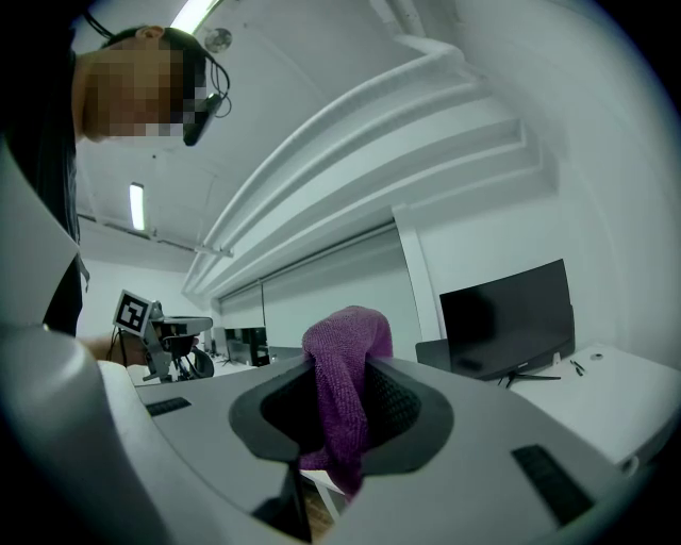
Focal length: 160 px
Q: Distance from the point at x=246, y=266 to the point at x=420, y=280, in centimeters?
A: 193.0
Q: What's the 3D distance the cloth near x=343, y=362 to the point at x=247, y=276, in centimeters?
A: 208.5
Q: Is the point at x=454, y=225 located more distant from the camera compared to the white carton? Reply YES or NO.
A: Not visible.
